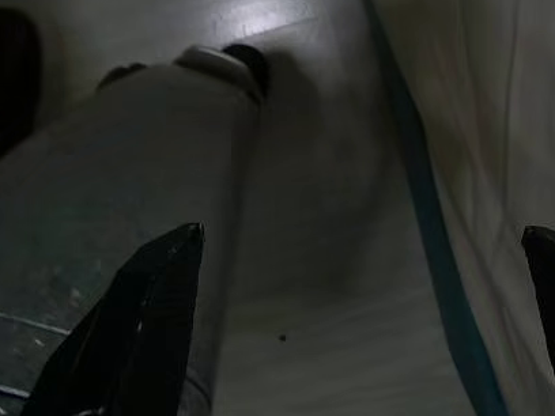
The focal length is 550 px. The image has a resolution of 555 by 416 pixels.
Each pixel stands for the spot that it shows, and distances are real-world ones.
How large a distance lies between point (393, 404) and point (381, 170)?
295mm

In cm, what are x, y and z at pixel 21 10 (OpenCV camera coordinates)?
(-26.2, -20.4, 57.5)

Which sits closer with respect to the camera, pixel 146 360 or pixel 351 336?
pixel 146 360

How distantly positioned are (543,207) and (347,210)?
412mm

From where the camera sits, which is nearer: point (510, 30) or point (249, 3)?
point (510, 30)

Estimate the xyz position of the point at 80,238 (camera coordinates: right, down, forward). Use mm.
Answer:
(-43, 6, 126)

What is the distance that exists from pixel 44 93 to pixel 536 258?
589 mm

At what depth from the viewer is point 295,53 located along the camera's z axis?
562 mm

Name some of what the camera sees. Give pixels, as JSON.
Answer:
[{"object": "bed", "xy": [468, 124]}]

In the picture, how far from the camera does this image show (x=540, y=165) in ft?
0.606

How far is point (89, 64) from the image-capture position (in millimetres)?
588

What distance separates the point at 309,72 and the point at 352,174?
4.64 inches

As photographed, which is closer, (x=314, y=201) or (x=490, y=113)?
(x=490, y=113)

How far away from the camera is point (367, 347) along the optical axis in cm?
66.0

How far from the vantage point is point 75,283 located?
118mm

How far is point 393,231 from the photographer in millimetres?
611

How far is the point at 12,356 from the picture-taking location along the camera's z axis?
10.5cm

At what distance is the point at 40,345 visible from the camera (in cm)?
10.7
